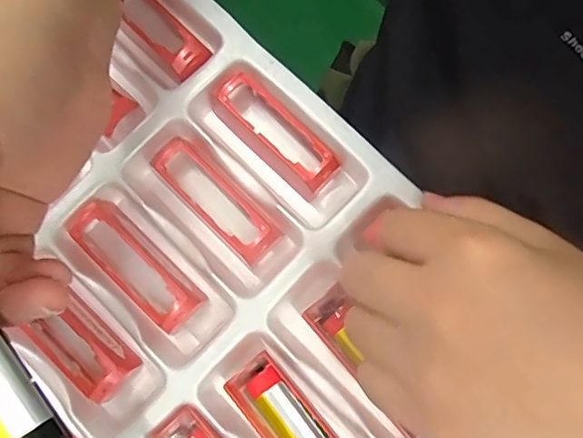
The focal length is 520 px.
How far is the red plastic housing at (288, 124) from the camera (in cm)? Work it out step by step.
Edge pixels: (221, 83), (326, 181)
Physical size ≈ 7.9 cm
Size in the image = √((326 - 221)² + (181 - 83)²) = 144 px
Distance from the camera = focal length · physical size / size in the image = 520 · 7.9 / 144 = 28.5 cm
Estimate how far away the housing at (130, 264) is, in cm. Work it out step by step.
Edge pixels: (77, 208), (188, 319)
Physical size ≈ 8.2 cm
Size in the image = √((188 - 77)² + (319 - 208)²) = 157 px
Distance from the camera = focal length · physical size / size in the image = 520 · 8.2 / 157 = 27.2 cm
